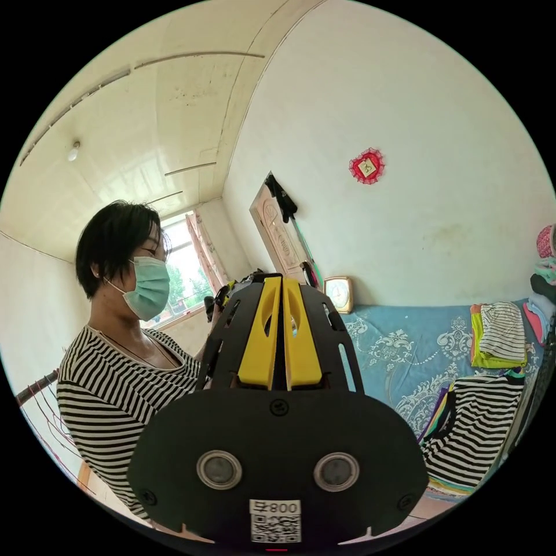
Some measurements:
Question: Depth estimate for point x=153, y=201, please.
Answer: Approximately 2.44 m

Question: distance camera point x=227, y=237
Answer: Approximately 3.56 m

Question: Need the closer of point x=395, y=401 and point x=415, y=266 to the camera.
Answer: Point x=395, y=401

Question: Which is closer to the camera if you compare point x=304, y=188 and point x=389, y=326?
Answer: Point x=389, y=326

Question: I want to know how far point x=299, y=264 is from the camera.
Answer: Approximately 2.09 m

